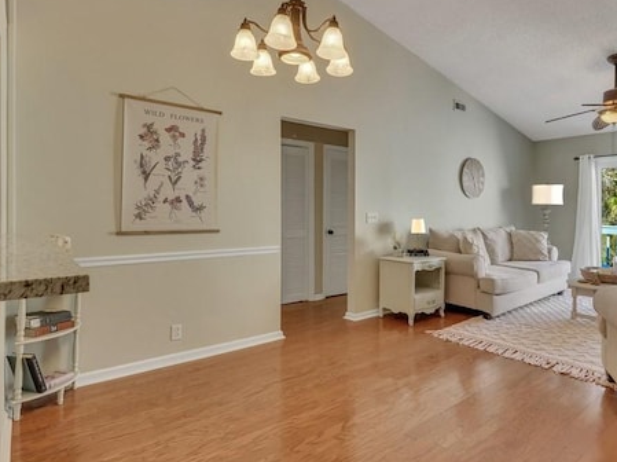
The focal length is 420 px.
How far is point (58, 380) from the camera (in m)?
2.57
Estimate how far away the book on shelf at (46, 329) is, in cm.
246.9
